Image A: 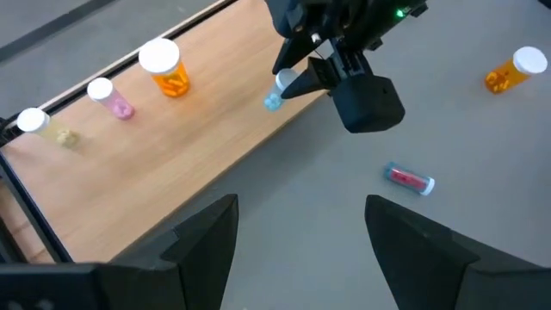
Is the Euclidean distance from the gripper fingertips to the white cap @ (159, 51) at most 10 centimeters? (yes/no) no
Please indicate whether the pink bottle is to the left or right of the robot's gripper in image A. left
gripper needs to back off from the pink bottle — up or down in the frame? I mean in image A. down
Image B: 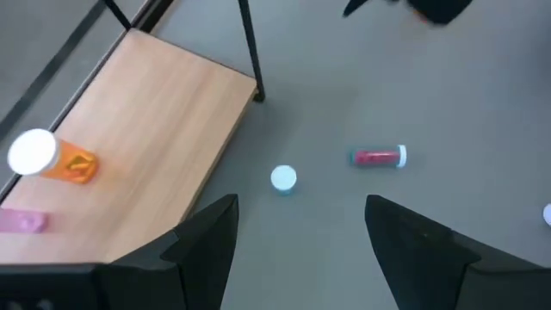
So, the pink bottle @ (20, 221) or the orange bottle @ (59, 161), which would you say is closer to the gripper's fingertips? the orange bottle
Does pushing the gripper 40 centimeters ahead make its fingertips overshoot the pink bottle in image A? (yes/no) yes
